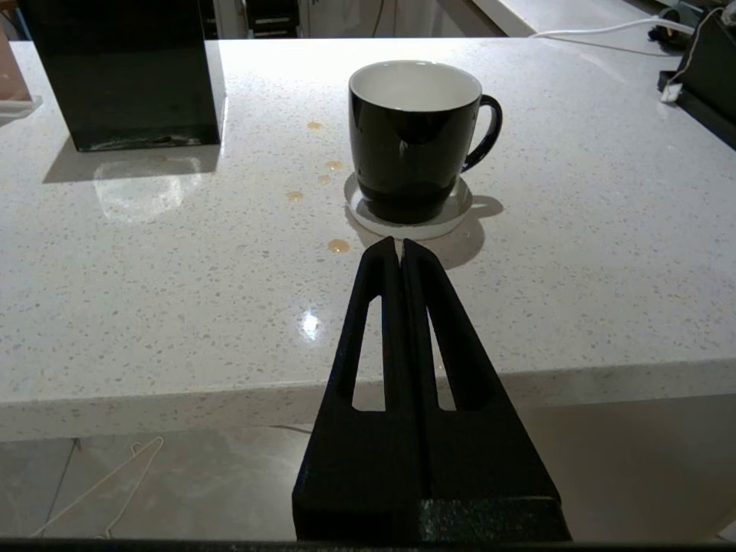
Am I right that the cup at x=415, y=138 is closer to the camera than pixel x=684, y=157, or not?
Yes
